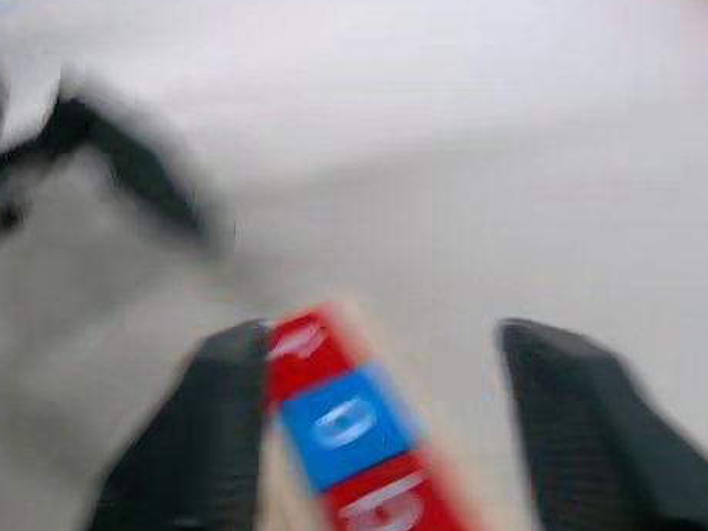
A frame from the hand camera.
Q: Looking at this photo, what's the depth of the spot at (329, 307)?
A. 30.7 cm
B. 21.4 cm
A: B
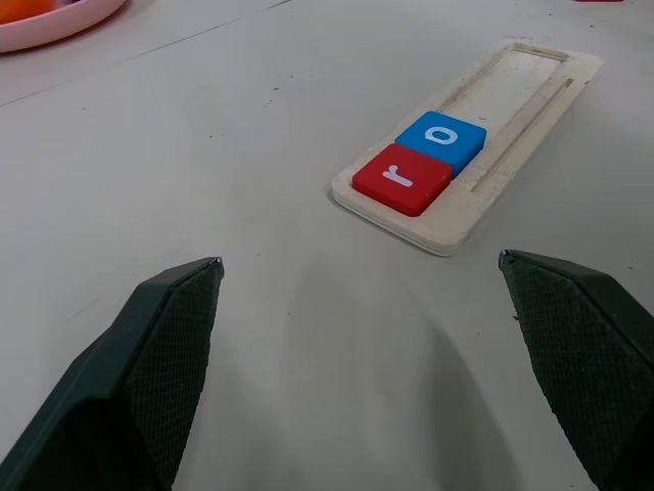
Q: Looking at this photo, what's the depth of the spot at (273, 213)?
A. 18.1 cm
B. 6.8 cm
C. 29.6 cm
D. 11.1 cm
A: A
